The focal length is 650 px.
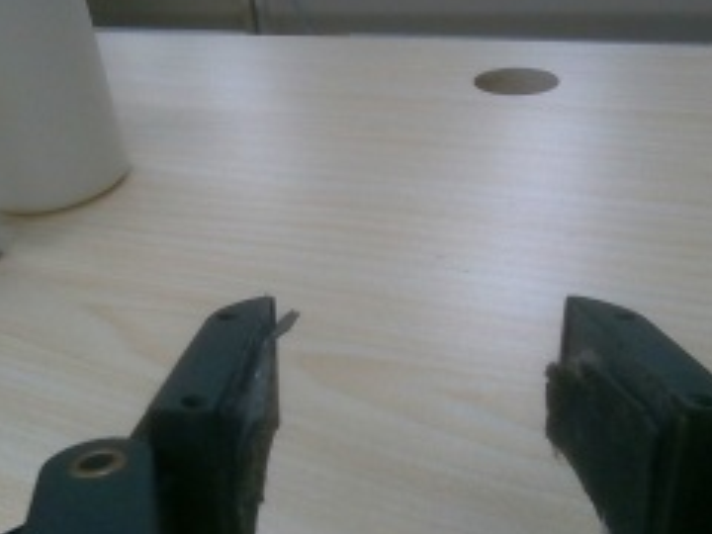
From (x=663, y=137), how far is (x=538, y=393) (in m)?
0.19

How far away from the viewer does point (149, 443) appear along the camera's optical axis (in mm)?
70

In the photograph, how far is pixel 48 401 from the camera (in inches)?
7.59

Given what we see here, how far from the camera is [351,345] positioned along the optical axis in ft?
0.67

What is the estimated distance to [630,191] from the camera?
27.0 cm

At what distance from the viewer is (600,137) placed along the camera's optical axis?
0.32 meters

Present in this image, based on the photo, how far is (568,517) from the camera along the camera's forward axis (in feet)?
0.48

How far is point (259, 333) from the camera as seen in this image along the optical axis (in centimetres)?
8.9

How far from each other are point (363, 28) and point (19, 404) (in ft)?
5.13

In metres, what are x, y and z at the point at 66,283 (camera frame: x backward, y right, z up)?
(-0.246, -0.110, -0.006)

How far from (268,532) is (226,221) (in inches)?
6.07

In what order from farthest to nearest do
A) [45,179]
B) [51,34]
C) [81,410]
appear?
[45,179]
[51,34]
[81,410]

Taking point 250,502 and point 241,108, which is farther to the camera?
point 241,108

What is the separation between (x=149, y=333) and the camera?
21.6 cm

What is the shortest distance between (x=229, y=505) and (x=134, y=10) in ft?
6.04

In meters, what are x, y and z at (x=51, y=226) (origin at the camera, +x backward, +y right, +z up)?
(-0.284, -0.133, 0.017)

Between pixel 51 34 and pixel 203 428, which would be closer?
pixel 203 428

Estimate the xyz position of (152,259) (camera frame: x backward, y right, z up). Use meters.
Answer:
(-0.255, -0.080, 0.003)

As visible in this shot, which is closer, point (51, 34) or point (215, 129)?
point (51, 34)

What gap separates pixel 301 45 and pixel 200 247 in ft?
0.90

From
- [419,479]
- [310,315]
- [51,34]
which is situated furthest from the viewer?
[51,34]

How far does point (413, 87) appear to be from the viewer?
1.297 ft

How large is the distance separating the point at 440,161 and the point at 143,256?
14.2 centimetres
